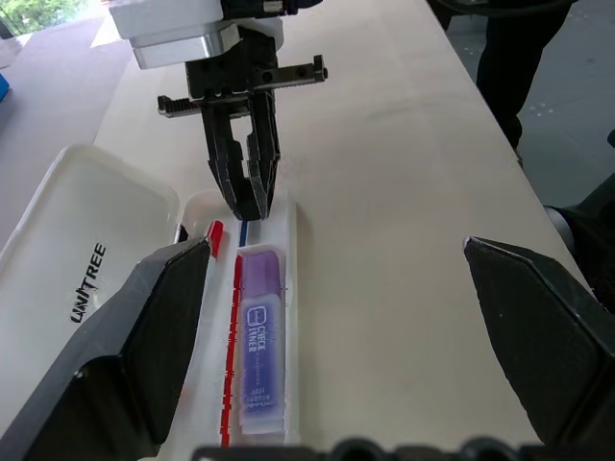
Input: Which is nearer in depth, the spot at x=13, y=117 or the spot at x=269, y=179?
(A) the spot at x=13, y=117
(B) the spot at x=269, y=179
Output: B
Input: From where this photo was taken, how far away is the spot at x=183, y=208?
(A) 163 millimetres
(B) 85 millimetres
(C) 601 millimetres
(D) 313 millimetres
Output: D
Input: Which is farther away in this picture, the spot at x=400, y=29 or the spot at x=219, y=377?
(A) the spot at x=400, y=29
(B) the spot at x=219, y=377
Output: A
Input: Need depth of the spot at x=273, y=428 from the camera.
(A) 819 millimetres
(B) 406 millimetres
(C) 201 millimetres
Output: C
